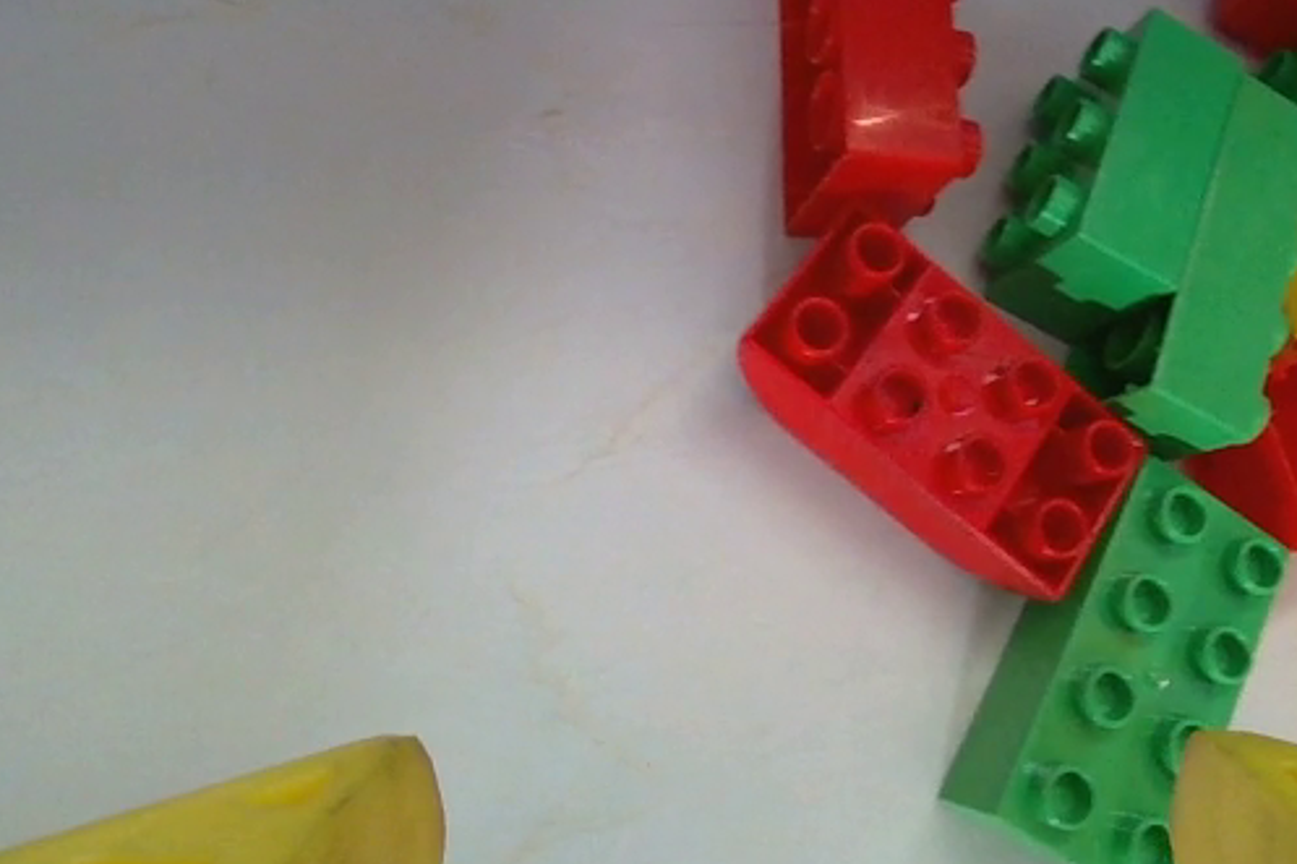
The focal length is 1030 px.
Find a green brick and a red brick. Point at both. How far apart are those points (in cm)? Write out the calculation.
Green brick: pixel (1120, 682), depth ≈ 15.6 cm
Red brick: pixel (946, 403), depth ≈ 15.9 cm
Offset in the image plane ≈ 5.0 cm
Depth offset = 15.9 - 15.6 = 0.3 cm
Straight-line distance = sqrt(offset in the image plane^2 + depth offset^2) = sqrt(5.0^2 + 0.3^2) = 5.0 cm
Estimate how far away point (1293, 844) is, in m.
0.073
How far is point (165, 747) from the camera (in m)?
0.135
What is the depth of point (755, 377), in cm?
16.0
